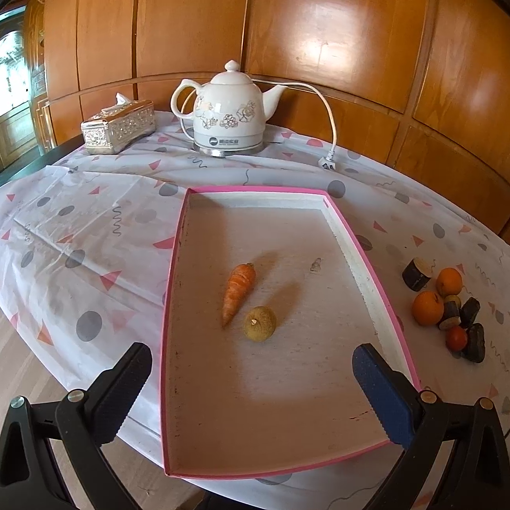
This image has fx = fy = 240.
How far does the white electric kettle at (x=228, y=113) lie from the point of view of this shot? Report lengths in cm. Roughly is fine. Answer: 37 centimeters
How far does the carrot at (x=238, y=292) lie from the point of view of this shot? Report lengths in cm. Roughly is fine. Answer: 21 centimeters
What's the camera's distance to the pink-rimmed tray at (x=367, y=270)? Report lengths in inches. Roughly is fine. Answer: 9 inches
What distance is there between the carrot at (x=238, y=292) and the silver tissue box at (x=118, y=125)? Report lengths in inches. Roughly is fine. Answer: 20 inches
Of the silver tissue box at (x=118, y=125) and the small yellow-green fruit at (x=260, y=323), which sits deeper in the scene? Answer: The silver tissue box
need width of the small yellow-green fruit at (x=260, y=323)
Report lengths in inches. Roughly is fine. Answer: 1 inch
